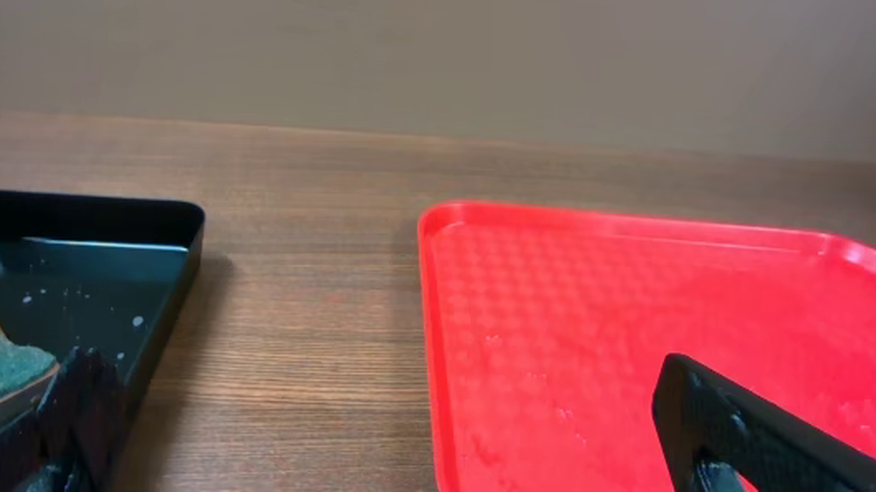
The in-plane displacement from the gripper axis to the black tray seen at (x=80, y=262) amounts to 21.5 centimetres to the left and 13.4 centimetres down.
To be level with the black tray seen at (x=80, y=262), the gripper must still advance 24.3 centimetres.
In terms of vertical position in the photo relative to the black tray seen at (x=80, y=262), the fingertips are further down.
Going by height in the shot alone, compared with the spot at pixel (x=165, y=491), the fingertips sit higher.
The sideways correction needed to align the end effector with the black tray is 21.5 centimetres to the left.
